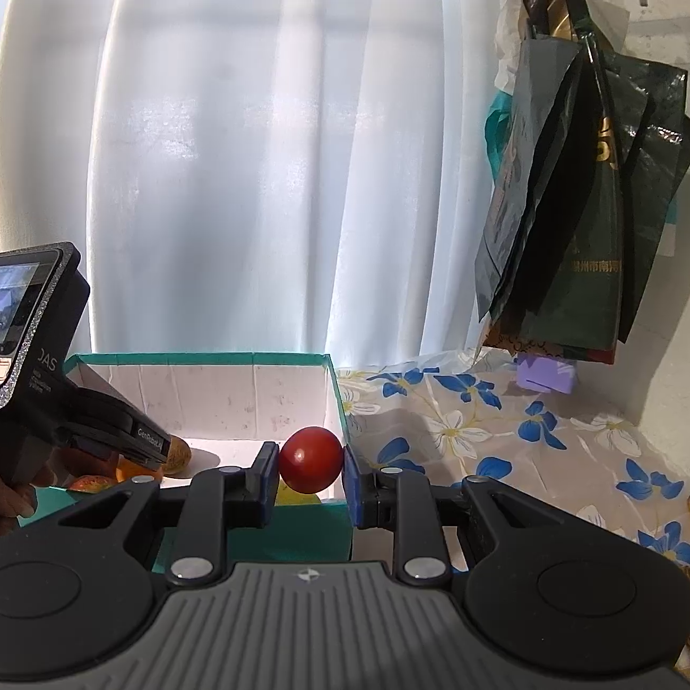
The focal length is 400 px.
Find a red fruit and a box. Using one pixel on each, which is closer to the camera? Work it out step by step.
Red fruit: pixel (311, 454), depth: about 12.8 cm
Box: pixel (223, 403), depth: about 41.6 cm
Compare the depths: 12.8 < 41.6
Closer to the camera: red fruit
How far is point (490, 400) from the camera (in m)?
0.520
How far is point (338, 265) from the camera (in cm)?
54.0
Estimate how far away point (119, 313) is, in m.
0.484
